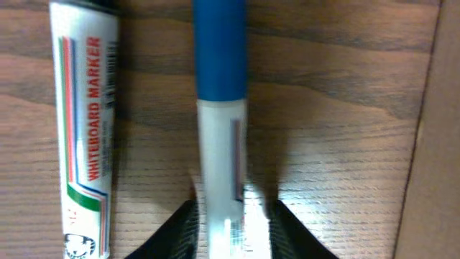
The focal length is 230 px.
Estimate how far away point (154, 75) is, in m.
0.08
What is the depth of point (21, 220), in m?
0.10
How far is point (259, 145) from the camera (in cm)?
8.9
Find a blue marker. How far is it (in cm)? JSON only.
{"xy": [219, 17], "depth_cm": 6.3}
